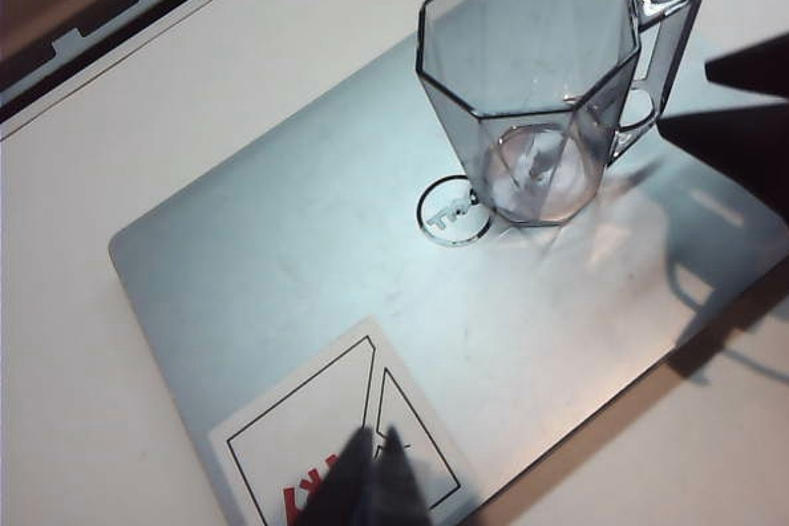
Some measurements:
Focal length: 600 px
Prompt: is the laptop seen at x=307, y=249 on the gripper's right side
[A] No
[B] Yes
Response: A

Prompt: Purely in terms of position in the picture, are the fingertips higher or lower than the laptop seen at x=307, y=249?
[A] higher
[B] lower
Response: B

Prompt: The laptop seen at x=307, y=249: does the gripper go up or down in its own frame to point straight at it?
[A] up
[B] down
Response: B

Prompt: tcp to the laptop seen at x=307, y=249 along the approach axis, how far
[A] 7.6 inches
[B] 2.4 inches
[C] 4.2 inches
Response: A

